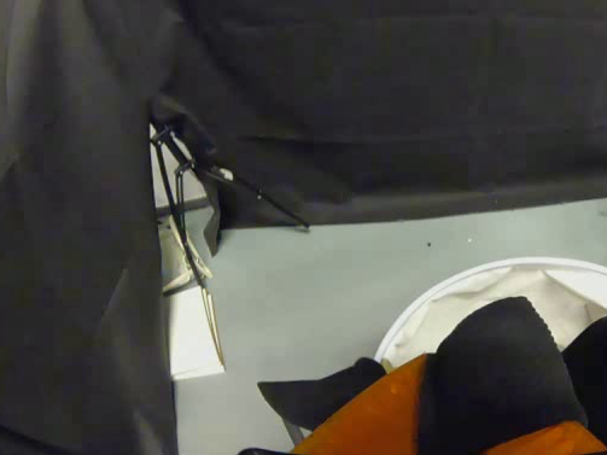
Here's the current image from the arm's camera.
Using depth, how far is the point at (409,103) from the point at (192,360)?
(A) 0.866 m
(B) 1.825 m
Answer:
A
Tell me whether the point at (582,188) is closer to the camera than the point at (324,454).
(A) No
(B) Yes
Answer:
A
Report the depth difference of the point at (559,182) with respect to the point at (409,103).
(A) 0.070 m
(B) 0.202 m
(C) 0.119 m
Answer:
C
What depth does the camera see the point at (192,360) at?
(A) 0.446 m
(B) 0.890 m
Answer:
B
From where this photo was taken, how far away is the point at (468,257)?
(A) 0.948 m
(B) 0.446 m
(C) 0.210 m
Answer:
A
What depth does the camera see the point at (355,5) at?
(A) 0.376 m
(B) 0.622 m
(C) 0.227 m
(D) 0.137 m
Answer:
B
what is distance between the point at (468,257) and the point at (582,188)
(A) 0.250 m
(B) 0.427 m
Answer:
B
